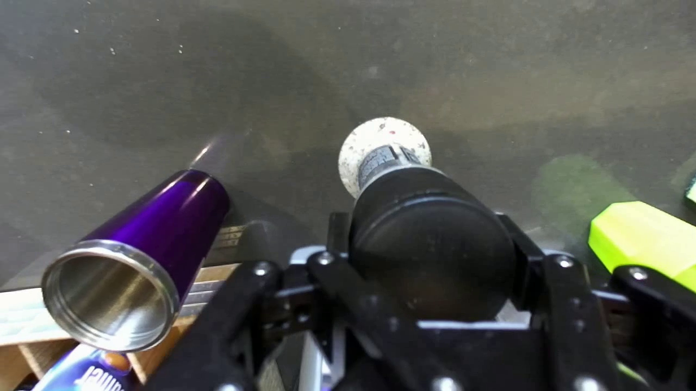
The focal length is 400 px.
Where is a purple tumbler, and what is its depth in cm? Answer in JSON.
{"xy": [163, 233], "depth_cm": 28.2}
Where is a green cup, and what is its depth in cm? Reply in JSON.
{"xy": [642, 233], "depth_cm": 33.4}
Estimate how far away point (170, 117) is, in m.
0.363
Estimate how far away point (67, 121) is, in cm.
36.9
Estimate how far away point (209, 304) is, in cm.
10.0
